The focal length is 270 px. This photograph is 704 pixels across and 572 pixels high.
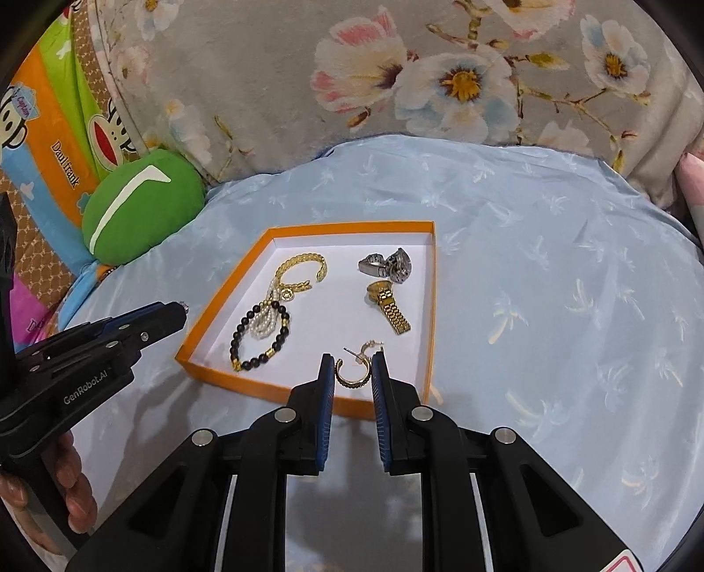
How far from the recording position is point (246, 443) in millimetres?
63

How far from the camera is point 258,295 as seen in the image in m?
0.287

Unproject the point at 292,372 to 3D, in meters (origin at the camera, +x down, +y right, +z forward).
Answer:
(0.061, -0.049, 0.209)

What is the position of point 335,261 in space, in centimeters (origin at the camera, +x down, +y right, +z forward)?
(-3.9, -2.1, 30.5)

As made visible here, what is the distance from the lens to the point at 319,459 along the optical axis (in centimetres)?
6.6

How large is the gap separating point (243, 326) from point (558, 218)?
0.389m

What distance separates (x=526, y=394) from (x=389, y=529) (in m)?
0.127

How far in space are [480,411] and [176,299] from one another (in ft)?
1.223

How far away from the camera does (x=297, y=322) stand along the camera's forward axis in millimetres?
249

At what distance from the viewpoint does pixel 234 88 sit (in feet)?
1.235

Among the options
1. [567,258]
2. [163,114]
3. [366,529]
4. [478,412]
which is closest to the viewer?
[366,529]

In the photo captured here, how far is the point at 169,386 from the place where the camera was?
214 mm

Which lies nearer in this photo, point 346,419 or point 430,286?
point 346,419

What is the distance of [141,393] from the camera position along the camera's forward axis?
20.9 cm

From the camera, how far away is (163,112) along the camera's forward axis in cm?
40.6

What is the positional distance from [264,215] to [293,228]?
0.417 feet

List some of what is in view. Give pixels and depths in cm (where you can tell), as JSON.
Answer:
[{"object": "silver watch", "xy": [387, 264], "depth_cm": 27.2}, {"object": "gold hoop earring", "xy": [352, 373]}, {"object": "gold chain bracelet", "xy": [304, 264]}, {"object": "black bead bracelet", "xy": [260, 335]}, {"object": "green cushion", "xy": [141, 202], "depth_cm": 45.8}, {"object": "orange tray", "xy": [352, 226], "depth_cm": 30.6}]

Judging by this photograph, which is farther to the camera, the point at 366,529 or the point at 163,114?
the point at 163,114
